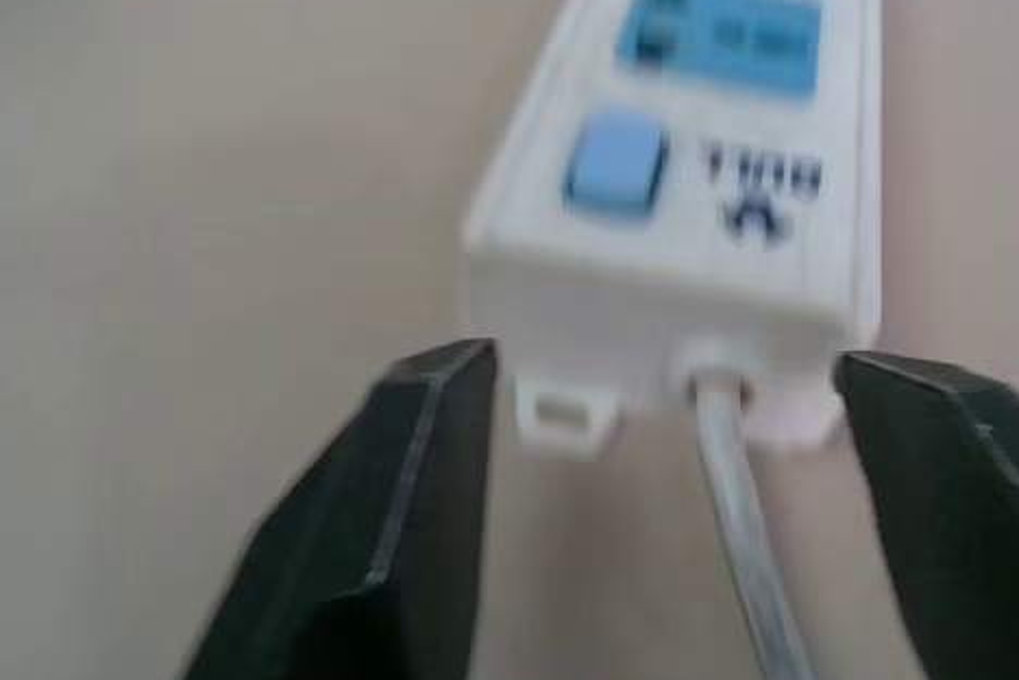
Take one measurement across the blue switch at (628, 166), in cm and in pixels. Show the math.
Real size ≈ 1.3 cm
Endpoints: (574, 151), (660, 176)
Size in pixels = √((660 − 574)² + (176 − 151)²) = 90 px
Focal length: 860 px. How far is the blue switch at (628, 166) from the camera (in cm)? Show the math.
Depth = focal length × real size / size in pixels = 860 × 1.3 / 90 = 12.4 cm
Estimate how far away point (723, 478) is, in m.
0.13
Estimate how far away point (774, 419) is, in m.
0.14
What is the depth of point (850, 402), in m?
0.11
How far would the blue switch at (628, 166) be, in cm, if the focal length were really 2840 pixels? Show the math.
Depth = focal length × real size / size in pixels = 2840 × 1.3 / 90 = 41.0 cm
